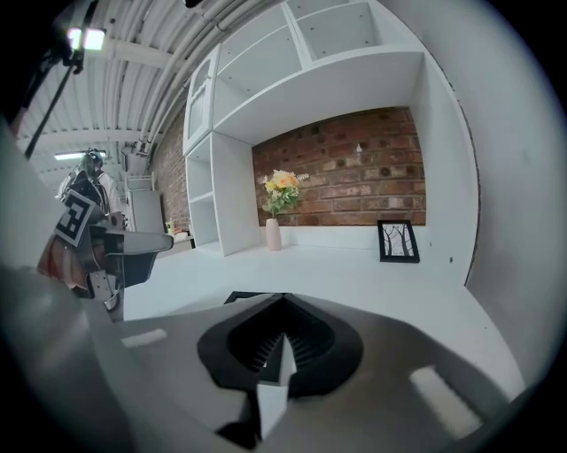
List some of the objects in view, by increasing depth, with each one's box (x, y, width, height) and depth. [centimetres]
- black picture frame: [224, 291, 44, 13], 23.1 cm
- black picture frame: [377, 220, 43, 44], 31.1 cm
- yellow flower bouquet: [262, 170, 47, 48], 41.2 cm
- white shelf unit: [185, 132, 75, 124], 49.0 cm
- pink vase: [266, 219, 16, 32], 50.3 cm

